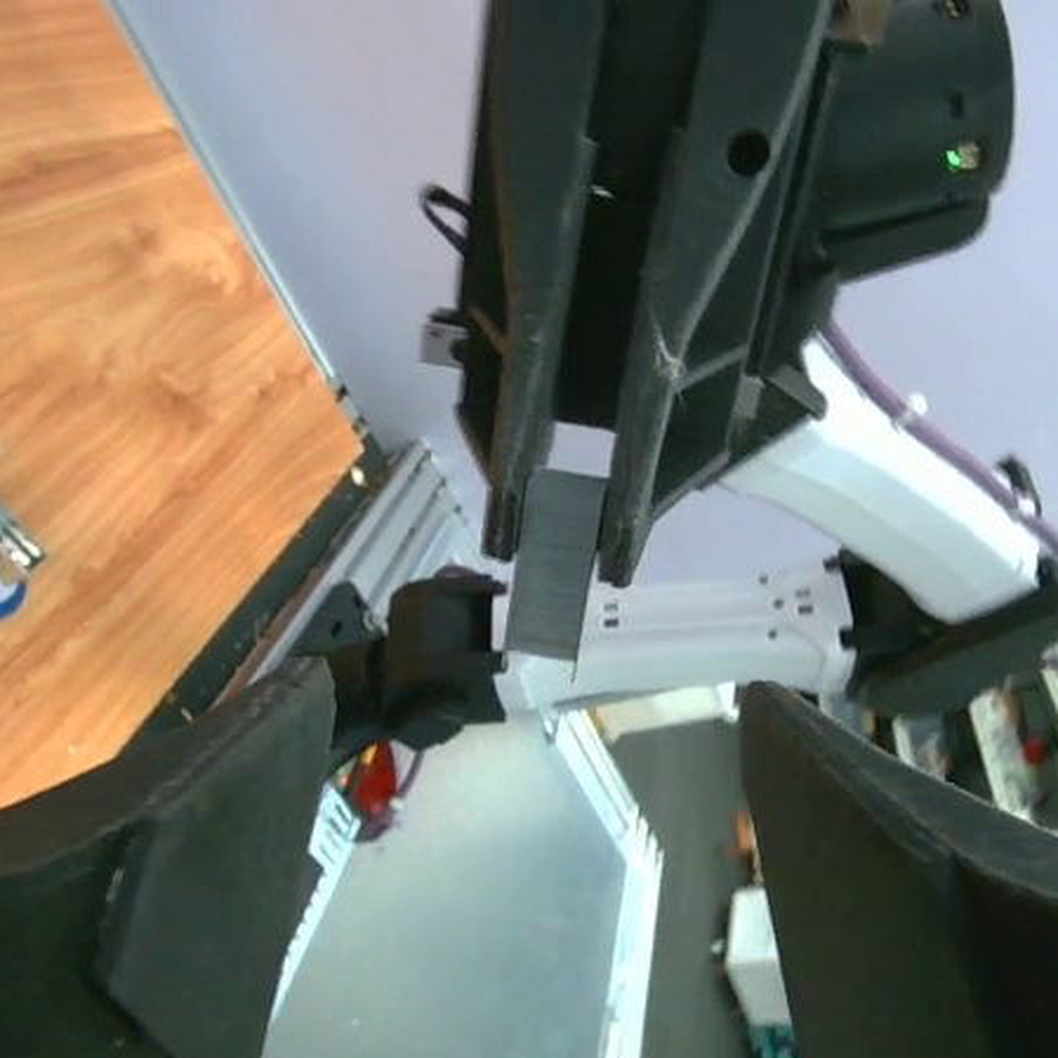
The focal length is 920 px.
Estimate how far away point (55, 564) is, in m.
0.45
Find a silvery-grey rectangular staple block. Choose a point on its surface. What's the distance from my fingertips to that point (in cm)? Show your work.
Where the fingertips would meet: at (530, 688), depth ≈ 14.9 cm
Silvery-grey rectangular staple block: at (557, 569), depth ≈ 14.9 cm
Ahead = object depth − fingertip depth = 14.9 − 14.9 = 0.0 cm
Right of the fingertips ≈ 0.4 cm
Down from the fingertips ≈ -1.9 cm
Total distance = √(ahead² + right² + down²) = √(0.0² + 0.4² + (-1.9)²) = 1.9 cm
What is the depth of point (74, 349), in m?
0.50
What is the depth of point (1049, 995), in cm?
6.0
